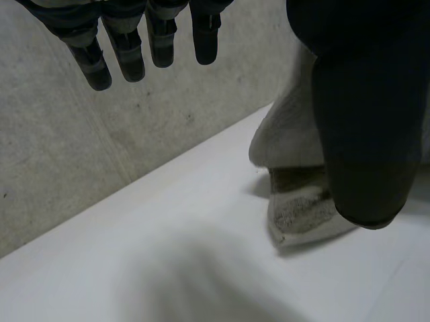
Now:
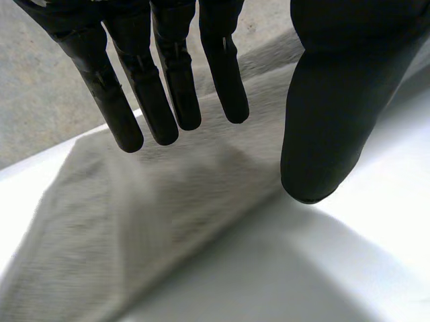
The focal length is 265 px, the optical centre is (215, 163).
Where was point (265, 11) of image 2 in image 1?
[201, 101]
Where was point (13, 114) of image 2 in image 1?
out of view
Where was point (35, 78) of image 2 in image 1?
out of view
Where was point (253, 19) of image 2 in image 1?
[191, 110]
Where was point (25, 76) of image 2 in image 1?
out of view
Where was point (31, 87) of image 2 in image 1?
out of view
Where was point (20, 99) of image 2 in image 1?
out of view
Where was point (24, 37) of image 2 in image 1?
out of view
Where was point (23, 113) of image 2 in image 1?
out of view
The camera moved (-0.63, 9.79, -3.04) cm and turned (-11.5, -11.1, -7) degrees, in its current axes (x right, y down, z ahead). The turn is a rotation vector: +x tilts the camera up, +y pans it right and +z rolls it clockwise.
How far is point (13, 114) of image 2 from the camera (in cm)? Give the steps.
Match in image 1: out of view, so can't triangulate
Depth by eye ≈ 54.4 cm
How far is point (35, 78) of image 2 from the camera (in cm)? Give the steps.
Match in image 1: out of view, so can't triangulate
Depth by eye ≈ 54.0 cm
